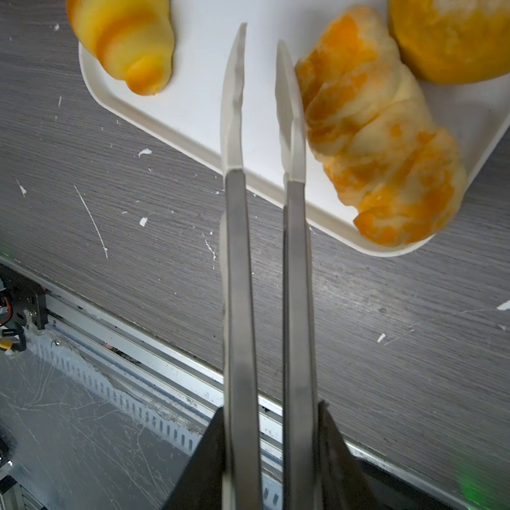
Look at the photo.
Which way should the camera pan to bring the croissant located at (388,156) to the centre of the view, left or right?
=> right
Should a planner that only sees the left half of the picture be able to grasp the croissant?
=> no
